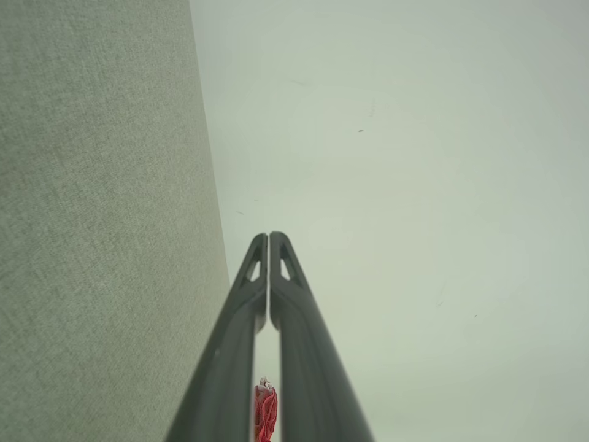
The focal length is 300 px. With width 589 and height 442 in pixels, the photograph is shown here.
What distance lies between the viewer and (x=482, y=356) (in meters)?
0.568

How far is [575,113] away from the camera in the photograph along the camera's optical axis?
0.396m

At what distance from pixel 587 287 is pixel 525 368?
0.180 meters

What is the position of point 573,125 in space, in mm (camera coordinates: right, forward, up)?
(357, 401, 122)

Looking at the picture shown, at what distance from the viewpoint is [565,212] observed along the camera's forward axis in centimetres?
44.2

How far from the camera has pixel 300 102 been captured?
44.7 cm

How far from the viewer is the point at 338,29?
0.431 meters

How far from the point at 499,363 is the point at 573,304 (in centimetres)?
16.0

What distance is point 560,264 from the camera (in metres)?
0.475

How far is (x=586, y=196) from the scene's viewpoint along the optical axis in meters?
0.440

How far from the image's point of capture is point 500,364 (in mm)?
567

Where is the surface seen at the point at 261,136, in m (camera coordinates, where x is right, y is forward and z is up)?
(-0.049, 0.451, 0.128)

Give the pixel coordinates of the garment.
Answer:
(265, 408)
